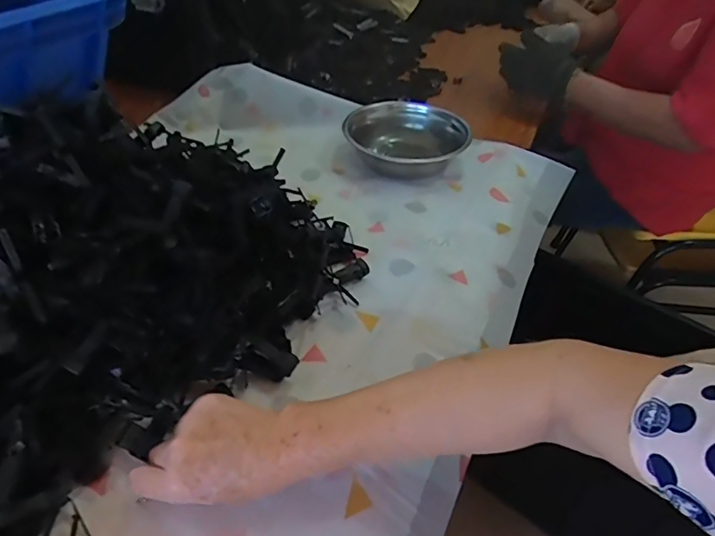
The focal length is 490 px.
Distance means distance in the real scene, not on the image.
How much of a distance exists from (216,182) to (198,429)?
0.920 feet

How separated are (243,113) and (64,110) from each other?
0.386m

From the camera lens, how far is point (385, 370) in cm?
51.0

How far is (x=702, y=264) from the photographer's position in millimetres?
1004

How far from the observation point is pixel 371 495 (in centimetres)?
41.0

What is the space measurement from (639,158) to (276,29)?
74.7 cm

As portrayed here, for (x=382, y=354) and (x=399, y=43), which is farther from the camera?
(x=399, y=43)

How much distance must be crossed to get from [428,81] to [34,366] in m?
0.921

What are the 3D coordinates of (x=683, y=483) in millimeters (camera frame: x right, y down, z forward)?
(176, 116, 264)

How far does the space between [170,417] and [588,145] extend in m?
0.896

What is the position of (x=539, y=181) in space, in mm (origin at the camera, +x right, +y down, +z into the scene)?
(294, -140, 790)

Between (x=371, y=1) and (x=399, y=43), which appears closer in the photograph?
(x=399, y=43)

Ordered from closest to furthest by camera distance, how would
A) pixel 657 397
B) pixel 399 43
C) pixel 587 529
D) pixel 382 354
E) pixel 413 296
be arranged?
pixel 657 397 → pixel 382 354 → pixel 413 296 → pixel 587 529 → pixel 399 43

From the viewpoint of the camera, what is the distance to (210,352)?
460mm

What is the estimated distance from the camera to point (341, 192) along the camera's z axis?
74.1 cm

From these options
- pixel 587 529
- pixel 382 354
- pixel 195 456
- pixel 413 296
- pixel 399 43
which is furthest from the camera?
pixel 399 43

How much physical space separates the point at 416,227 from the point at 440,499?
364 mm

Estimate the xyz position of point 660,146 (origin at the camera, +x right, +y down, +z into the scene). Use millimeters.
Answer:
(538, -215, 870)

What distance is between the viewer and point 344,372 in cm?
50.9

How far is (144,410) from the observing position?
42.6cm

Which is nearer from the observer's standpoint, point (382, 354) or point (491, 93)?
point (382, 354)

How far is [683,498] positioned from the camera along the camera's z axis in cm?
26.8

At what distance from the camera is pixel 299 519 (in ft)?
1.283
